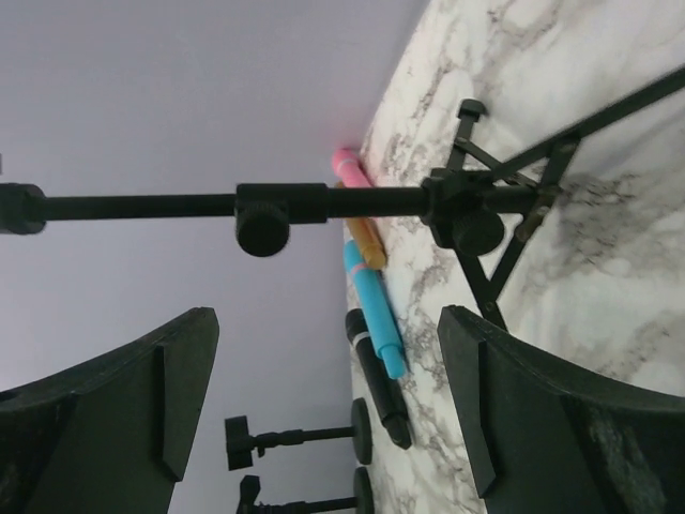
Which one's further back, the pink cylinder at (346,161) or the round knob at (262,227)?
the pink cylinder
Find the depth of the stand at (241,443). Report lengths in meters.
0.67 m
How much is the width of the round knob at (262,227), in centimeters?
2 cm
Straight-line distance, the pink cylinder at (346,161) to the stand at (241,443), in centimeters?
48 cm
